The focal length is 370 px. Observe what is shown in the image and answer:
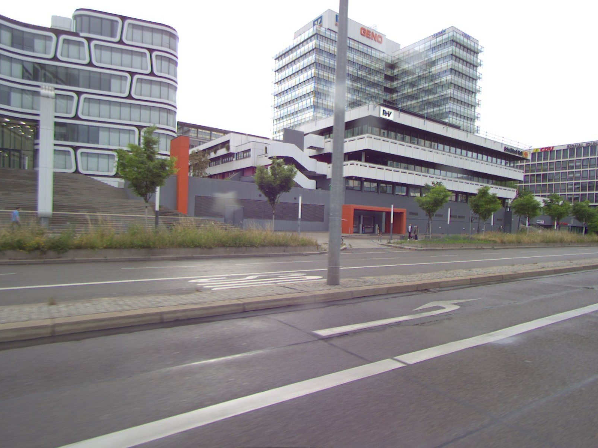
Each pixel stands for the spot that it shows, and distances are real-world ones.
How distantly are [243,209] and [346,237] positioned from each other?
13.7 m

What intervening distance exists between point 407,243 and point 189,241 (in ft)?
57.6

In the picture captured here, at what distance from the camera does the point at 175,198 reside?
38.5m

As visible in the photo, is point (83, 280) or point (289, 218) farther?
point (289, 218)

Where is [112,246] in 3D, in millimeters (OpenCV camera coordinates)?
(-8305, 952, 15986)

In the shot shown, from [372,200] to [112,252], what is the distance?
45.7 m

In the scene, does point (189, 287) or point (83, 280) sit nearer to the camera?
point (189, 287)

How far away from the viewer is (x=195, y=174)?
39.9m

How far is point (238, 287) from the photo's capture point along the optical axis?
7.42 meters

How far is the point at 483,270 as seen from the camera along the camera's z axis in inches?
463

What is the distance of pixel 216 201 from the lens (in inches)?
1633

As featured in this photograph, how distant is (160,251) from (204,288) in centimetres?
1092

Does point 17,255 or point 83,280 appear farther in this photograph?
point 17,255

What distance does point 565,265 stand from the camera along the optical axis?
15.3 m

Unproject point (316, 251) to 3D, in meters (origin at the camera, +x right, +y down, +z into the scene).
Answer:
(1.03, 1.54, 21.92)

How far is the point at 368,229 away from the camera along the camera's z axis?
54.0 m

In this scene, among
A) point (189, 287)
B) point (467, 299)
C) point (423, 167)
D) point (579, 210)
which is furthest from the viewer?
point (423, 167)

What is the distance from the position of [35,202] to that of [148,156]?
11.0m

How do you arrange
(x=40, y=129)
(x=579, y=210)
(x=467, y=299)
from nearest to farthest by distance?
(x=467, y=299) → (x=40, y=129) → (x=579, y=210)

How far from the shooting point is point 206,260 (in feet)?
49.6

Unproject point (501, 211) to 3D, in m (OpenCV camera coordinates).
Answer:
(43.14, -2.57, 81.31)

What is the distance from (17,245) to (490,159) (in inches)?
3044

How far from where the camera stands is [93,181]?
4403 centimetres
